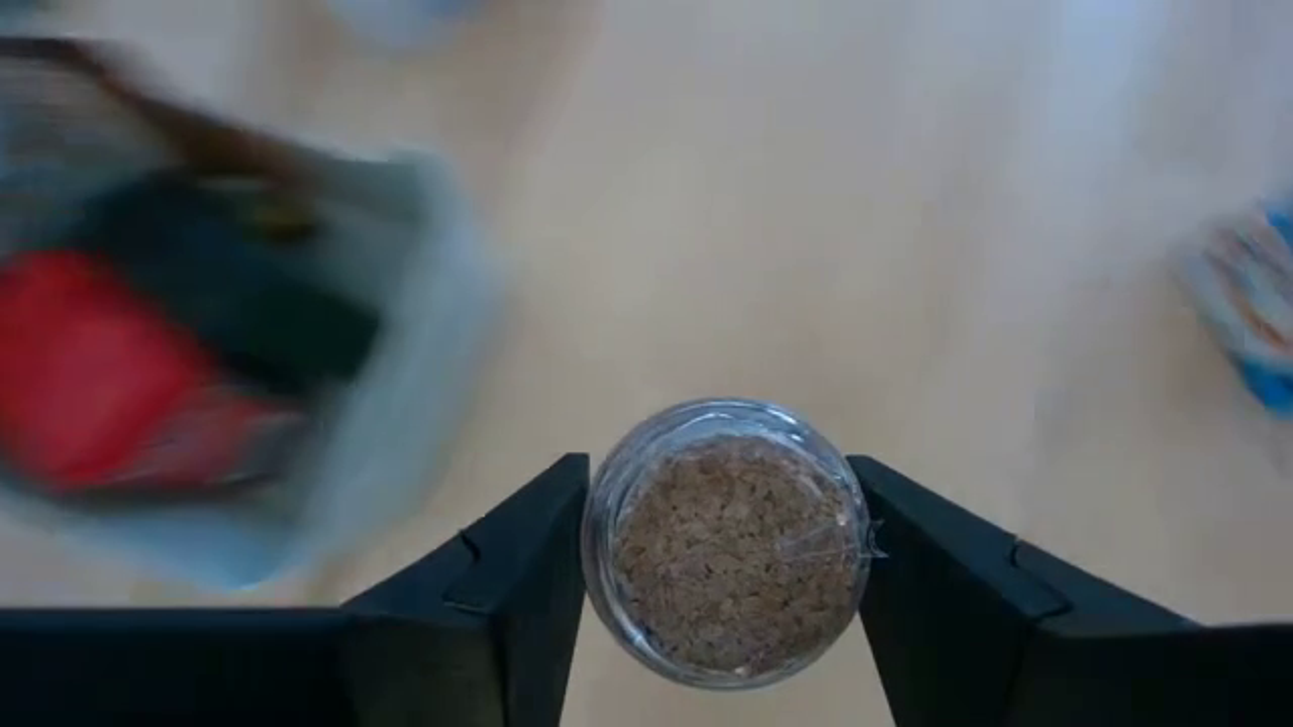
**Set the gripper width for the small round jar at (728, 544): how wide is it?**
0.039 metres

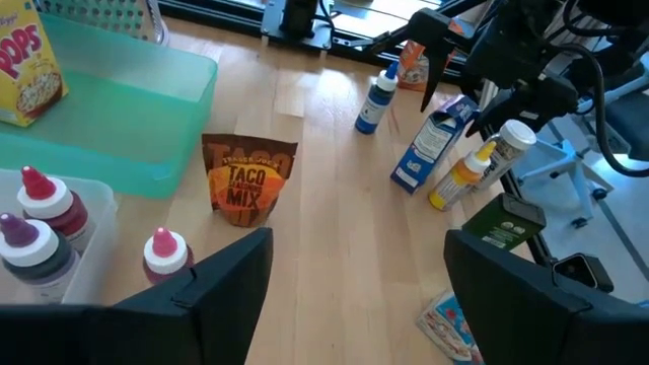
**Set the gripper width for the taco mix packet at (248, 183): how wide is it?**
0.070 metres

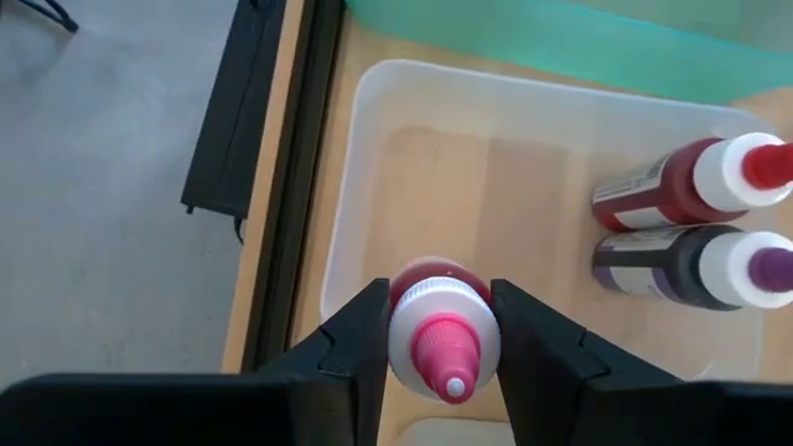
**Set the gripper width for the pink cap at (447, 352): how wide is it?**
0.014 metres

